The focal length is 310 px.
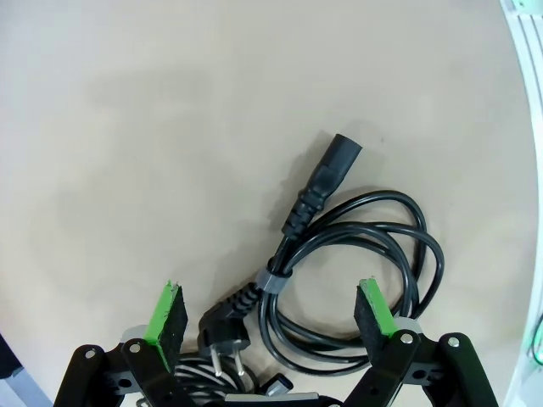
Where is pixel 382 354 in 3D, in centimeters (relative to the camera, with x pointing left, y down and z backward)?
(-3.6, 4.7, -8.7)

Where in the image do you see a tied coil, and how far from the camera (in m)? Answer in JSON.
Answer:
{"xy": [373, 254], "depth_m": 0.195}

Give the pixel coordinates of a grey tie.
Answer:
[270, 281]

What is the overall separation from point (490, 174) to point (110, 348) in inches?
13.63

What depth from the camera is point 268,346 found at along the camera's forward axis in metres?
0.21

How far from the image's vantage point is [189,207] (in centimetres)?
19.5

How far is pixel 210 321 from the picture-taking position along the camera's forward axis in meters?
0.20

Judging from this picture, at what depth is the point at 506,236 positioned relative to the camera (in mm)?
184

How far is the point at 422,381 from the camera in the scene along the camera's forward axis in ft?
0.30

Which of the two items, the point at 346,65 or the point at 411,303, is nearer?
the point at 346,65

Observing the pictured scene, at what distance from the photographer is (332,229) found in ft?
0.56

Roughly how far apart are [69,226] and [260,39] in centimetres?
19.5

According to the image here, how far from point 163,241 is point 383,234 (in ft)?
0.47

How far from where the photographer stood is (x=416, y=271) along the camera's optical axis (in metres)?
0.19

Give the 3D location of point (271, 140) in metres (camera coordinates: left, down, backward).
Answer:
(-0.001, -0.041, -0.179)

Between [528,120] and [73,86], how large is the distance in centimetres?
32.6

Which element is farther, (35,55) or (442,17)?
(35,55)

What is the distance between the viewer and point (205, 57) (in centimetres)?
16.7
